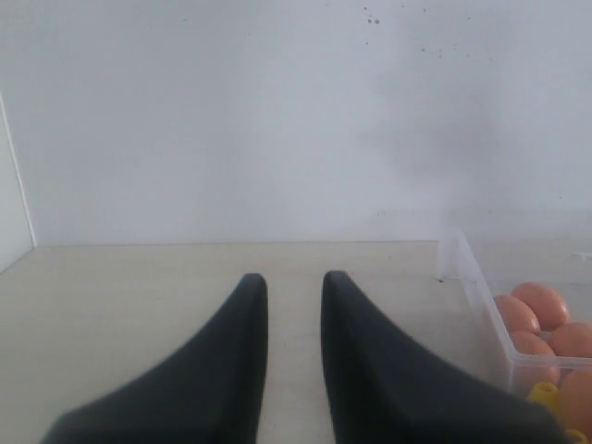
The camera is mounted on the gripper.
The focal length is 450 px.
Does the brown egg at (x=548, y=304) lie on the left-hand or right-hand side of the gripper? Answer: right
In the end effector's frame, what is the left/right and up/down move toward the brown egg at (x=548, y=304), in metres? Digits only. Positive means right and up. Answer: (0.250, -0.183)
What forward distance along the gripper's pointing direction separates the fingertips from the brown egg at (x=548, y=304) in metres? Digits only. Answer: 0.290
